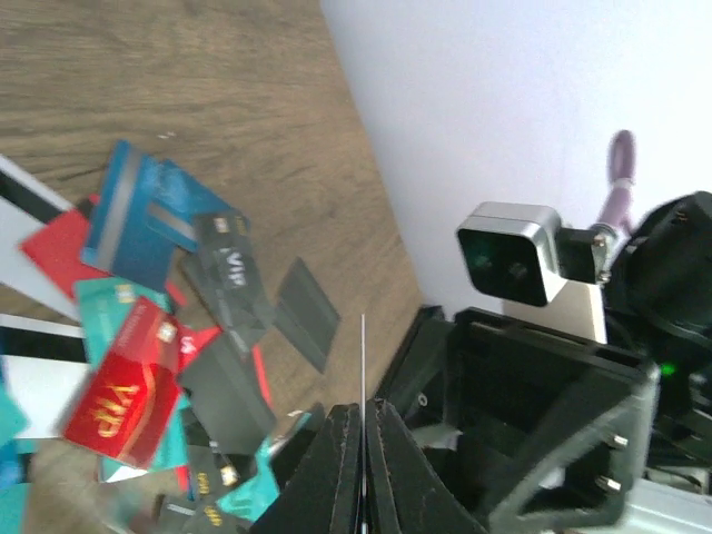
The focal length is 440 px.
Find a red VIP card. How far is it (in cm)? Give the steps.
Position in the image: (119, 417)
Edge pixels: (104, 454), (166, 314)
Span in pixels = sqrt((166 - 104)^2 + (454 - 314)^2) = 153 px
True span: about 8.3 cm
Distance from the camera = focal length * true span / span in pixels = 440 * 8.3 / 153 = 23.9 cm
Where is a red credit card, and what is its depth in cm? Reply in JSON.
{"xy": [52, 247], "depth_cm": 22.1}
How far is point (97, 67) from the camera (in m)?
0.264
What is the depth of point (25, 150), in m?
0.220
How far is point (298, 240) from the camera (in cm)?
41.4
